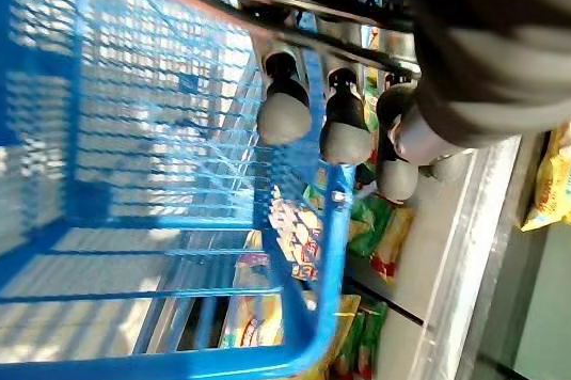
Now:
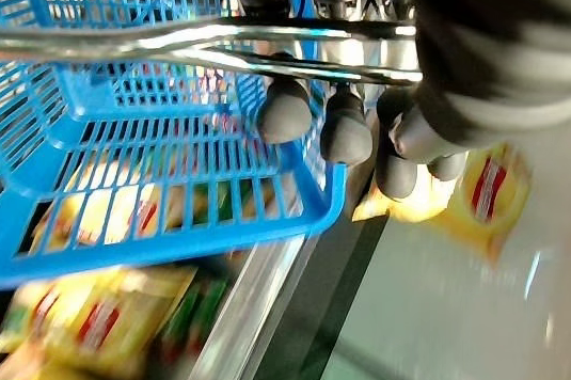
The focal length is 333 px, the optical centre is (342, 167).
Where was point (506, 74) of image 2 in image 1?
on the gripper
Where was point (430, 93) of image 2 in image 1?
on the gripper
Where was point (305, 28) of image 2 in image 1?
moved
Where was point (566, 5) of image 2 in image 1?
on the gripper
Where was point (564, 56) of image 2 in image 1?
on the gripper
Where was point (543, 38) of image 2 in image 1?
on the gripper
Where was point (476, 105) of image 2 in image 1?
on the gripper
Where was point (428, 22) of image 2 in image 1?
on the gripper
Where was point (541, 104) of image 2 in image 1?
on the gripper
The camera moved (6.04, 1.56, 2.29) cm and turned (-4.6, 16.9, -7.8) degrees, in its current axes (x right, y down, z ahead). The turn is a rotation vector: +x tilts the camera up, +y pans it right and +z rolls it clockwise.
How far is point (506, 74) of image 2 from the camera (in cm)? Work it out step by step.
Match in image 1: it moves with the camera, so can't triangulate
Depth ≈ 5.8 cm
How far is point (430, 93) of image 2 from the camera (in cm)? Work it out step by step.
Match in image 1: it moves with the camera, so can't triangulate
Depth ≈ 7.6 cm
